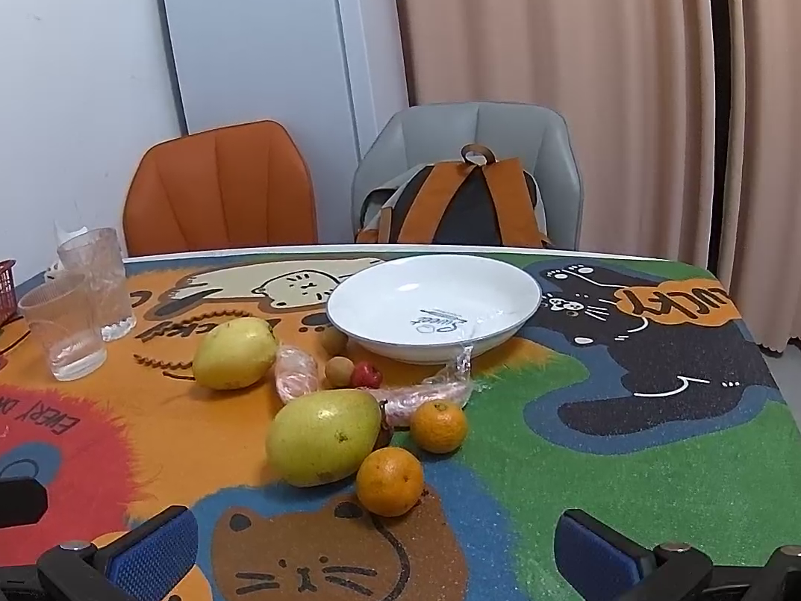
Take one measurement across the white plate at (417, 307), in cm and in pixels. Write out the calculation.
Real size ~ 19.9 cm
Edge pixels: (329, 319), (539, 299)
Size in the image = sqrt((539 - 329)**2 + (319 - 299)**2) = 211 px
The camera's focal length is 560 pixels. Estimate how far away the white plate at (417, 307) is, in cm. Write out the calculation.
Distance = focal length * real size / size in the image = 560 * 19.9 / 211 = 52.8 cm
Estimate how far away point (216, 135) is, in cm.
129.8
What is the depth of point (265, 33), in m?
1.175
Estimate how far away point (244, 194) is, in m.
1.302
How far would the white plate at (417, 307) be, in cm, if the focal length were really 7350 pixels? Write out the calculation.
Distance = focal length * real size / size in the image = 7350 * 19.9 / 211 = 693.2 cm
